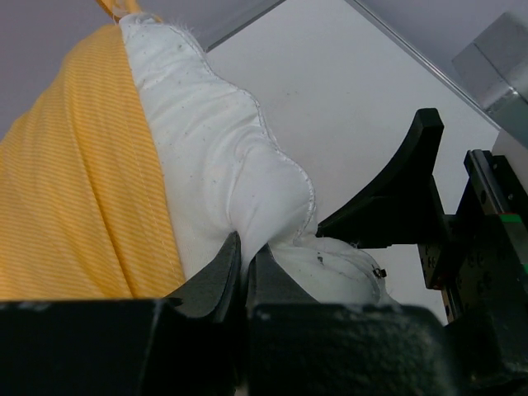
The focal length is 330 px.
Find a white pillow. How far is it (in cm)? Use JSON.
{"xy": [229, 177], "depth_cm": 14.8}
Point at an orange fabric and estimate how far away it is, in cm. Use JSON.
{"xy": [87, 230], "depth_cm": 16.7}
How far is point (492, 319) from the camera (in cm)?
9.5
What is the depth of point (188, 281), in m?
0.090
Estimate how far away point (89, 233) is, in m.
0.167
